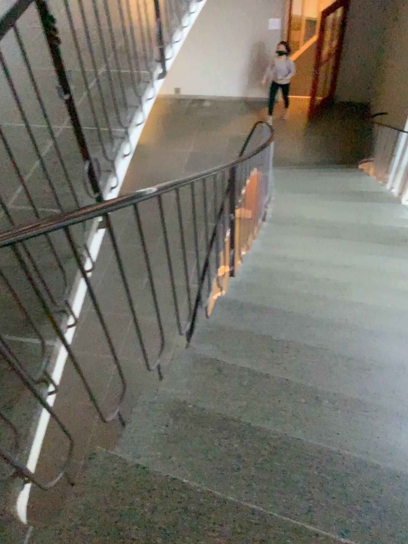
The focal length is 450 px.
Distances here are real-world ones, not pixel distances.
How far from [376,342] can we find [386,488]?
1015 millimetres

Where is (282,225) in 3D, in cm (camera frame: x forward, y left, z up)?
(436, -76, 39)

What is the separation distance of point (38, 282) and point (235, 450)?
0.87 meters

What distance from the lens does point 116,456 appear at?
1.38 m

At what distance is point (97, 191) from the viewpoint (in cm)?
210

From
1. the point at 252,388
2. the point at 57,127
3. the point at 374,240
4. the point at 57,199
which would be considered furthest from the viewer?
the point at 374,240

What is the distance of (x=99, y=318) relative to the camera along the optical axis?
1414 millimetres

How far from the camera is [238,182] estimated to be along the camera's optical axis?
312 centimetres

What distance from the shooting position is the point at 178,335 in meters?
2.07

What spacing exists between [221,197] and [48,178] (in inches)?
35.8

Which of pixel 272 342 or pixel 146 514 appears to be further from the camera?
pixel 272 342

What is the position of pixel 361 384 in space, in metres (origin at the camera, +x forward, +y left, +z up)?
(1.96, -0.68, -0.51)

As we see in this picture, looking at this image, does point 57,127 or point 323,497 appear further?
point 57,127

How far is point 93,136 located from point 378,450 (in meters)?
1.99

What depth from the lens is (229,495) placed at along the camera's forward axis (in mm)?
1338

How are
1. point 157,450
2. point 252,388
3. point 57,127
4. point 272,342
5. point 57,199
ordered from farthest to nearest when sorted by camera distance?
point 57,127, point 272,342, point 57,199, point 252,388, point 157,450

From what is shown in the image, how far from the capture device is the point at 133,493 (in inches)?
50.3

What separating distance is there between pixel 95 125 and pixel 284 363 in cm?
161

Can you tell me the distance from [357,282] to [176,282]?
5.43 feet

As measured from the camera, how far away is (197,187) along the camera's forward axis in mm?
2020

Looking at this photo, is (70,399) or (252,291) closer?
(70,399)

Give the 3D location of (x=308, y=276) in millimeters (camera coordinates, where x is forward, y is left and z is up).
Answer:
(3143, -727, -69)

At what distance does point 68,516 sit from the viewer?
4.08 ft
